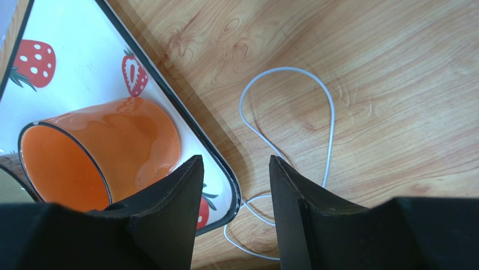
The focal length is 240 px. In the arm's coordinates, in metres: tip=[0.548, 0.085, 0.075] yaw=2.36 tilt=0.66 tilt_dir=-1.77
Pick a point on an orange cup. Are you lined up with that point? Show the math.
Orange cup: pixel (98, 151)
Going straight down, the gripper lands at: (261, 135)
Offset right in the image ~ -0.077 m
Offset up in the image ~ 0.008 m, ignoring height (the point only appears below the landing spot because of the viewpoint)
Image right, in the arm's axes = (cos(yaw), sin(yaw)) = (cos(2.36), sin(2.36)) = (-0.710, 0.704)
Image up, in the arm's axes = (-sin(yaw), cos(yaw)) = (-0.704, -0.710)
Move = offset right * image right + offset up * image up = -0.077 * (-0.710, 0.704) + 0.008 * (-0.704, -0.710) = (0.049, -0.060) m
New position = tip + move = (0.548, 0.085) + (0.049, -0.060) = (0.597, 0.025) m
Distance to move = sqrt(0.049**2 + (-0.060)**2) = 0.077 m
Lined up (within 0.02 m)? 0.077 >= 0.02, so no
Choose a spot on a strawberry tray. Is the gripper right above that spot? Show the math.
Strawberry tray: pixel (77, 49)
Going straight down, the gripper lands at: (261, 135)
Offset right in the image ~ -0.184 m
Offset up in the image ~ 0.068 m
Image right, in the arm's axes = (cos(yaw), sin(yaw)) = (cos(2.36), sin(2.36)) = (-0.710, 0.704)
Image up, in the arm's axes = (-sin(yaw), cos(yaw)) = (-0.704, -0.710)
Move = offset right * image right + offset up * image up = -0.184 * (-0.710, 0.704) + 0.068 * (-0.704, -0.710) = (0.083, -0.178) m
New position = tip + move = (0.548, 0.085) + (0.083, -0.178) = (0.631, -0.093) m
Distance to move = sqrt(0.083**2 + (-0.178)**2) = 0.196 m
Lined up (within 0.02 m)? 0.196 >= 0.02, so no
